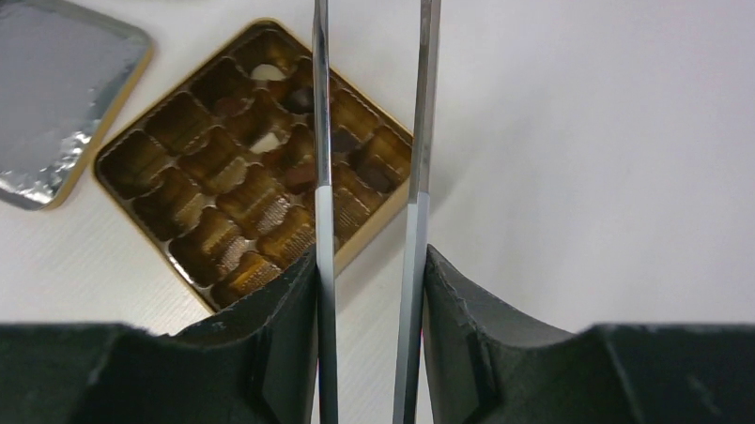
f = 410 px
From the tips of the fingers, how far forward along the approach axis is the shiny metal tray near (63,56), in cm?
26.0

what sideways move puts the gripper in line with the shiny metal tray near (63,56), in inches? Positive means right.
-11.3

